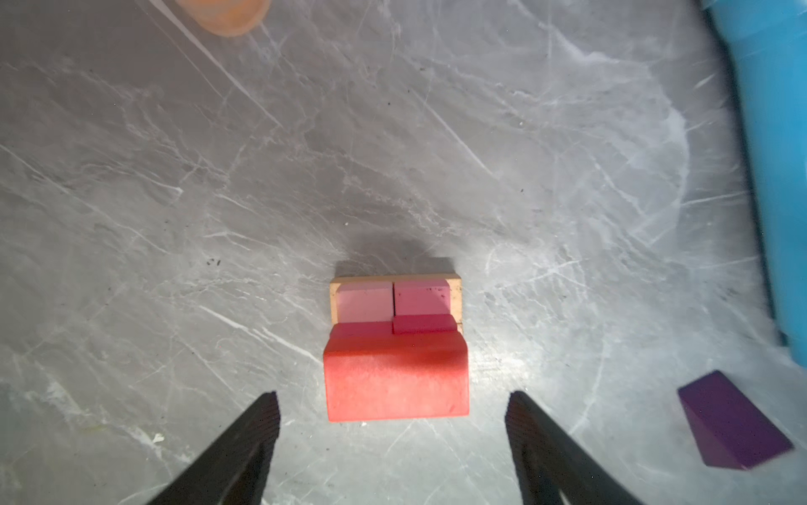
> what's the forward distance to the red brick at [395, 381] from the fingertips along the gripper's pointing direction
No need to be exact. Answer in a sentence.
The axial distance from the jaws to the red brick at [395, 381] is 0.02 m.
